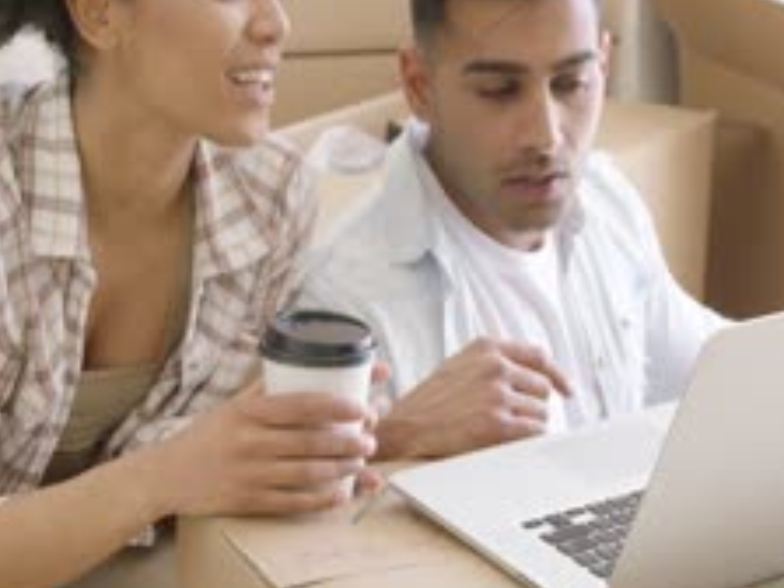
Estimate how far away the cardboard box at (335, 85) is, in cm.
261.5
